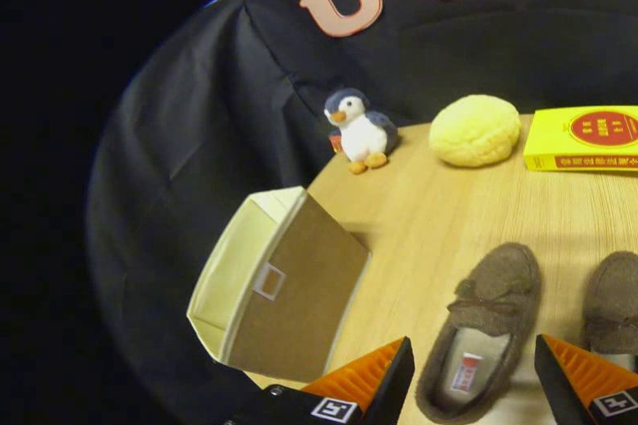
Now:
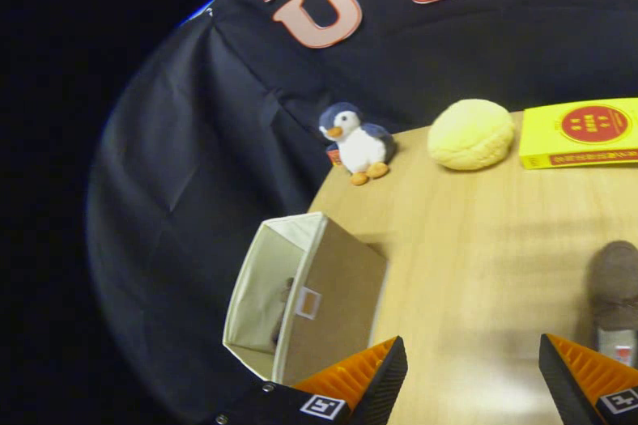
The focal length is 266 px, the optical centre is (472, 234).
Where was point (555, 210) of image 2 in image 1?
[557, 213]
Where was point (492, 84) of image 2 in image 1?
[504, 83]
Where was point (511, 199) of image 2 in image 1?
[510, 199]
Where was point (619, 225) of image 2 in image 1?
[626, 235]
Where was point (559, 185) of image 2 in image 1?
[564, 190]
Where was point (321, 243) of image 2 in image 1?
[295, 218]
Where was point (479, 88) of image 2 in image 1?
[490, 86]
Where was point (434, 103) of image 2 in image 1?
[443, 98]
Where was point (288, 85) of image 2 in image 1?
[304, 71]
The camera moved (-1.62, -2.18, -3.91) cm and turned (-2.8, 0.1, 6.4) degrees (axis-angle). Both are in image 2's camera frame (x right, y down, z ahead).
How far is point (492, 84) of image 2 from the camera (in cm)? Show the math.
Match in image 1: (504, 83)
Lens distortion: too large to triangulate
Estimated depth ≈ 58.5 cm
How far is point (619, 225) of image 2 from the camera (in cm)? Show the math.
Match in image 1: (626, 235)
Lens distortion: too large to triangulate
Estimated depth ≈ 35.3 cm
